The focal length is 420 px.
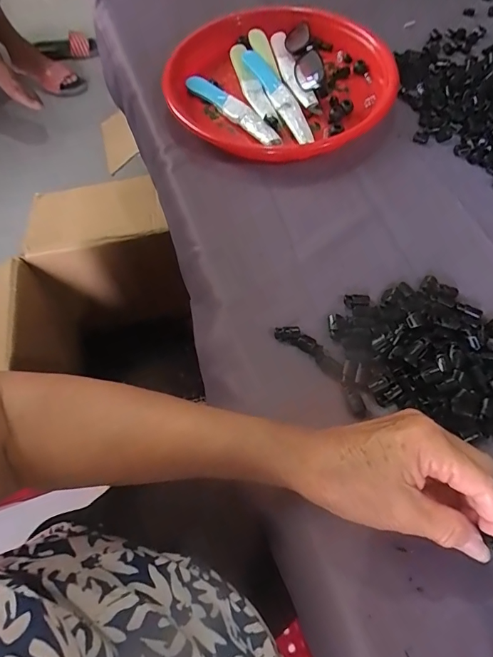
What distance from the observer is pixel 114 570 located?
302mm

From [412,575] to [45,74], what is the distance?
159.1 cm

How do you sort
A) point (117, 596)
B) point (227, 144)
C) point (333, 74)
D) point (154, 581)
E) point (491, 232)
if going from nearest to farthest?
point (117, 596) → point (154, 581) → point (491, 232) → point (227, 144) → point (333, 74)

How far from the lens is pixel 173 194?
1.445 feet

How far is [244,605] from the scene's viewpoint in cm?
31.8

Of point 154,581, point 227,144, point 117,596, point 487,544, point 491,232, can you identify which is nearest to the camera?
point 487,544

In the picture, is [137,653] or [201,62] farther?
[201,62]

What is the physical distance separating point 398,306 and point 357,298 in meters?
0.034

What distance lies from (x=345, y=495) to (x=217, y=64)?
53.2 cm

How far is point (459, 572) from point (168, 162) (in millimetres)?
446

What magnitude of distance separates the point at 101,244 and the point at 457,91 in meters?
0.550

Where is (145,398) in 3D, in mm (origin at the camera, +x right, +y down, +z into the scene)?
(-73, 51, 301)

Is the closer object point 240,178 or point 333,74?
point 240,178

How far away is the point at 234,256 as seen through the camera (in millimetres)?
386

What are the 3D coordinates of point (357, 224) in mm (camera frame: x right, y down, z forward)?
(105, -98, 393)

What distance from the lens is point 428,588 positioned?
0.263m

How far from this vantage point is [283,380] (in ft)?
1.098

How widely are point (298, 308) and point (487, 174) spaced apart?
249 mm

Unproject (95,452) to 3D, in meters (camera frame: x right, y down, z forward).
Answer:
(-0.102, 0.083, 0.280)

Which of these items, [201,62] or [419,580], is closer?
[419,580]

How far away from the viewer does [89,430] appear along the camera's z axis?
0.940 ft

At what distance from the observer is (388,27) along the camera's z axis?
21.21 inches

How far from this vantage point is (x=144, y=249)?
0.739m
